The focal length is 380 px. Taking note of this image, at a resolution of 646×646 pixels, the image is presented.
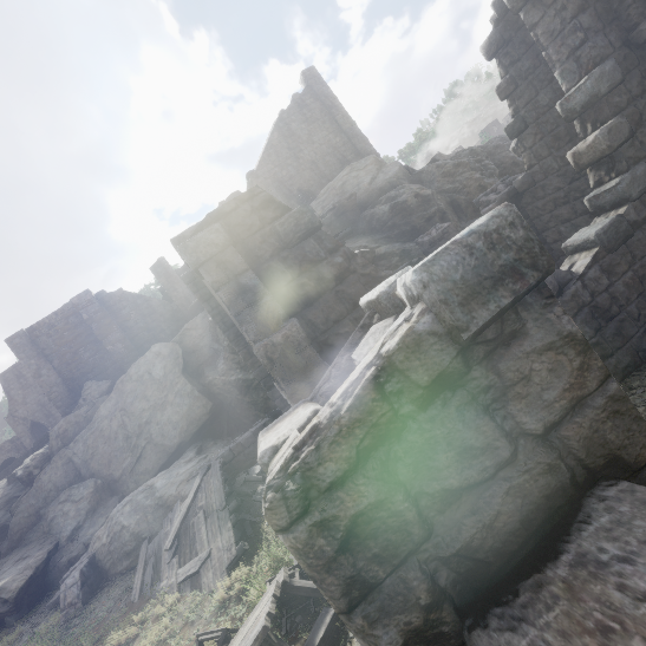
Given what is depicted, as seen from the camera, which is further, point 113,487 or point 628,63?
point 113,487

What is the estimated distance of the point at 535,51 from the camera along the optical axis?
924cm

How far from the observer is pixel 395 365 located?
128cm

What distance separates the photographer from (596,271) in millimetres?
7021

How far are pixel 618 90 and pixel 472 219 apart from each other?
57.6ft

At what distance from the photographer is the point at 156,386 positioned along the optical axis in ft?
67.6

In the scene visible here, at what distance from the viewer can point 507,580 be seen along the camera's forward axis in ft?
4.09

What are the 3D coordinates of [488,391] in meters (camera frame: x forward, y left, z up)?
(1.34, -0.57, -0.24)

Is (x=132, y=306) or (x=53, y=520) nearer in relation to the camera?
(x=53, y=520)

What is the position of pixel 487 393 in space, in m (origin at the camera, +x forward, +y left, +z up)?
(1.33, -0.57, -0.25)

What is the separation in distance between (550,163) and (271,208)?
28.8 ft

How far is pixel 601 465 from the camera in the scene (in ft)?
4.57

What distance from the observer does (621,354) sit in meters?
6.93

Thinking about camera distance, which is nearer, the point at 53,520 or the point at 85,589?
the point at 85,589

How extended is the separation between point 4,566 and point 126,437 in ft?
26.1

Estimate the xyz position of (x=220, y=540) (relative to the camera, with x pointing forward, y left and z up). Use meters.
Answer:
(9.02, 2.52, -5.29)

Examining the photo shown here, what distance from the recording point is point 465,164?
24294 millimetres

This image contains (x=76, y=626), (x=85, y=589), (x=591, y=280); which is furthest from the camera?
(x=85, y=589)

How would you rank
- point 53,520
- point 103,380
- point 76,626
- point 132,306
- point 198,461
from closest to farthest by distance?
1. point 76,626
2. point 198,461
3. point 53,520
4. point 103,380
5. point 132,306

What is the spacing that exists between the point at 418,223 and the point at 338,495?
22016 millimetres

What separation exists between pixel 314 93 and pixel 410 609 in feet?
121

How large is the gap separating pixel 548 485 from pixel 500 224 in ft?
3.04

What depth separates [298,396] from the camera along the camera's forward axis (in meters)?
4.77
